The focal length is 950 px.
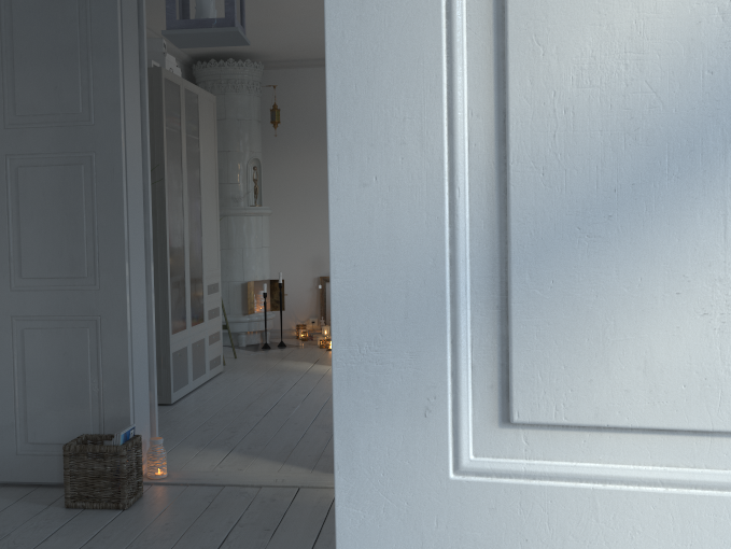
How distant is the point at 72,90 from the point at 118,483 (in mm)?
1701

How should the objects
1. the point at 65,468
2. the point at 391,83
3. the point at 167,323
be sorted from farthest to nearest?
1. the point at 167,323
2. the point at 65,468
3. the point at 391,83

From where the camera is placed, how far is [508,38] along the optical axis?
933 millimetres

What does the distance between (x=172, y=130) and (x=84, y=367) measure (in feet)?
7.10

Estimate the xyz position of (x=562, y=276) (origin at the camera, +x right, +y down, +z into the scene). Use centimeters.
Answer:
(19, 0, 93)

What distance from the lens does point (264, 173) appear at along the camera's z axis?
9.74 metres

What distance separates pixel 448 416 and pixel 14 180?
142 inches

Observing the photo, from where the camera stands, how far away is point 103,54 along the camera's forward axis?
4.05m

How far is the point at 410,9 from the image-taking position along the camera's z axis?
3.13 ft

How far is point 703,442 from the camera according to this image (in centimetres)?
92

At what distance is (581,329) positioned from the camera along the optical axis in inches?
36.7

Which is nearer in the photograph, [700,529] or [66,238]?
[700,529]

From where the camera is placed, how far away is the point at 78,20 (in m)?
4.06

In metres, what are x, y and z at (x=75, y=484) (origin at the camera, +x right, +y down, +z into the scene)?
(-1.19, 0.87, 3.86)

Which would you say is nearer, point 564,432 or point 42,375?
point 564,432

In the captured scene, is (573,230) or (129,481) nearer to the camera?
(573,230)

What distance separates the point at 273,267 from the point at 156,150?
3857mm

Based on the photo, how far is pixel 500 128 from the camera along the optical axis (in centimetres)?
95

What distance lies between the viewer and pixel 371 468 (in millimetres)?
990

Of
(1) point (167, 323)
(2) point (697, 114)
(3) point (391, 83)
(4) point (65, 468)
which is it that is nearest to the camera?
(2) point (697, 114)

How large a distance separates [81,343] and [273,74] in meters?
6.04

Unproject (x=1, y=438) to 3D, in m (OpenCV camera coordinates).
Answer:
(-1.63, 0.74, 4.18)

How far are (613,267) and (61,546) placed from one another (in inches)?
117
